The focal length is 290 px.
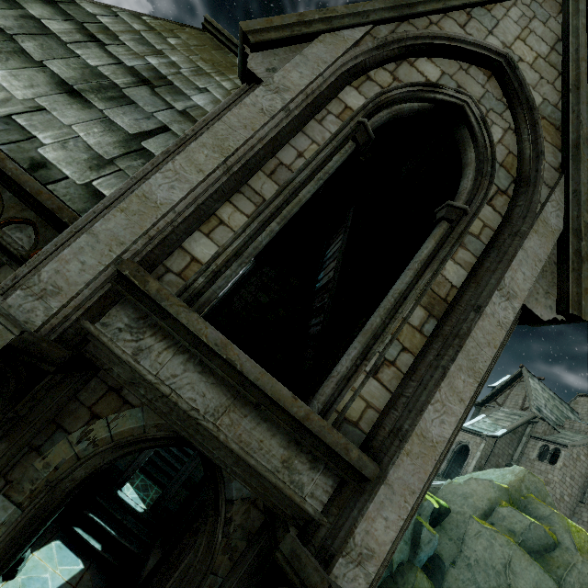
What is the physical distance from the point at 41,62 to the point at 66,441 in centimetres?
583

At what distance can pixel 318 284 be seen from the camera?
447 inches

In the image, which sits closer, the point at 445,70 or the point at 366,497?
the point at 366,497

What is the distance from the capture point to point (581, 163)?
4023 millimetres

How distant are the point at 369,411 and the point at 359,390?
25 cm

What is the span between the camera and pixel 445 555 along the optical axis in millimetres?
18016

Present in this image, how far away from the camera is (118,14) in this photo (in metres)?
6.40

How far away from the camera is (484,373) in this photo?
325 centimetres

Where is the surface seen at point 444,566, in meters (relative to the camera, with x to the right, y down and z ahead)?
(9.01, 16.35, 17.64)

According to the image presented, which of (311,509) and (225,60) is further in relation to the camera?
(225,60)

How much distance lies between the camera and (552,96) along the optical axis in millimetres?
4410

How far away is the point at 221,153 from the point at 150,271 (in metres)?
1.47

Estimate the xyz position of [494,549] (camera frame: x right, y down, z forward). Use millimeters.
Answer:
(11064, 14102, 16203)

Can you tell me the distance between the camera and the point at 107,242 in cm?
278

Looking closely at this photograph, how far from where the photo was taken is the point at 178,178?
3.03 metres

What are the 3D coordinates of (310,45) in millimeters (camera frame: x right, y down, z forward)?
(214, -3134, 3707)

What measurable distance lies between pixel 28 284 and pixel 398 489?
12.7 feet

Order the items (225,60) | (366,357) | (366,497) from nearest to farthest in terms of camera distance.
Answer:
(366,497)
(366,357)
(225,60)

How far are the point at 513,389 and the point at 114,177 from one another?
44.2 m

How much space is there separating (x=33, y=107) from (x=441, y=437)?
6856 millimetres

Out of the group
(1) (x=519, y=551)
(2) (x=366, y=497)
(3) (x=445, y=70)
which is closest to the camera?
(2) (x=366, y=497)

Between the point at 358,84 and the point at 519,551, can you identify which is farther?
the point at 519,551

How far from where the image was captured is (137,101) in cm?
528
